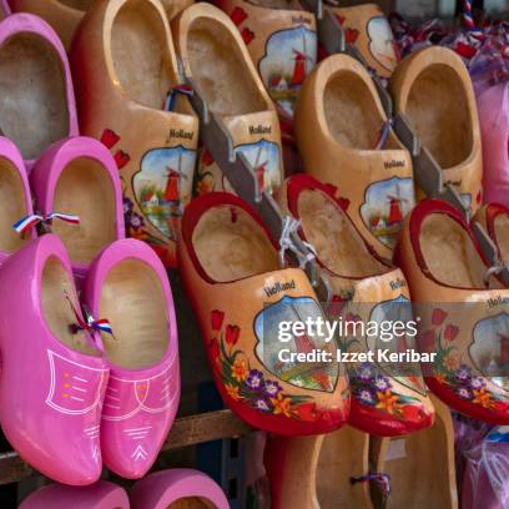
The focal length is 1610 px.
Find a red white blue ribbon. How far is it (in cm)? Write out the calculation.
Pixel: (43, 220)
Opposite edges: (11, 226), (77, 216)
Span in pixels = sqrt((77 - 11)^2 + (226 - 216)^2) = 67 px
Physical span ≈ 5.2 cm
Depth = focal length * physical span / span in pixels = 1610 * 5.2 / 67 = 125.0 cm
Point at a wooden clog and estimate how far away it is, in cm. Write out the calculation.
Pixel: (256, 319)
Opposite edges: (198, 197), (308, 432)
Span in pixels = sqrt((308 - 198)^2 + (432 - 197)^2) = 259 px
Physical span ≈ 22.0 cm
Depth = focal length * physical span / span in pixels = 1610 * 22.0 / 259 = 136.8 cm
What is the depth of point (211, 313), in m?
1.376
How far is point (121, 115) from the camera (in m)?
1.428
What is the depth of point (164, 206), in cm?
144.9
